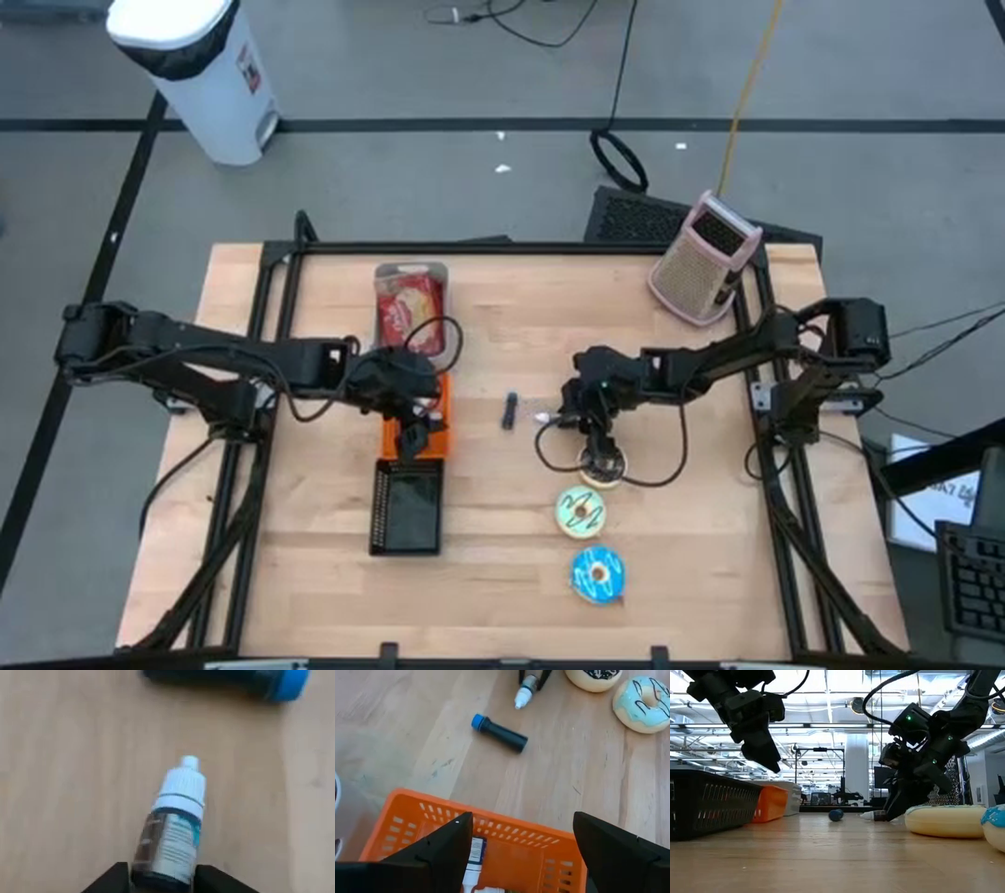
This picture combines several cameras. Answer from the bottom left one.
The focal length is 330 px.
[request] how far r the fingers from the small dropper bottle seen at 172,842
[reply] ~0.6 in.
